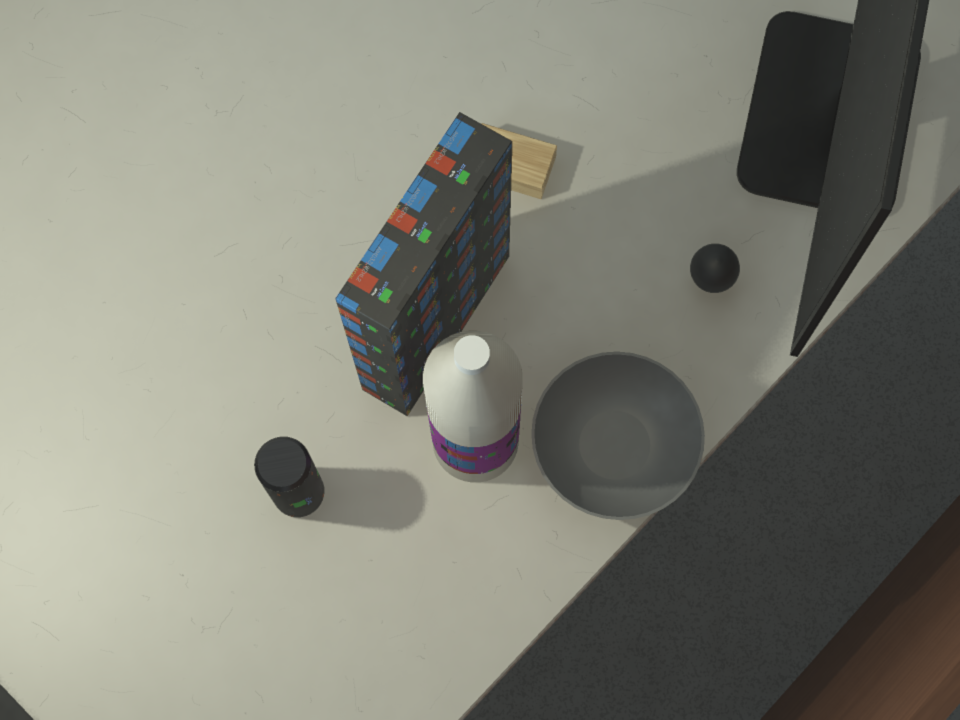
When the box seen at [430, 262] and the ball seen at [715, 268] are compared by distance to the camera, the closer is the box.
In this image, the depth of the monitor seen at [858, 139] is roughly 1.40m.
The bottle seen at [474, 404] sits 1.38m from the camera.
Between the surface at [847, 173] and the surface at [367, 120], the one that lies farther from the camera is the surface at [367, 120].
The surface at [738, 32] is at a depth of 1.76m.
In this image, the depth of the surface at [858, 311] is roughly 2.46m.
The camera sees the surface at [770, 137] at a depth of 1.71m.
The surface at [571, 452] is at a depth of 1.62m.
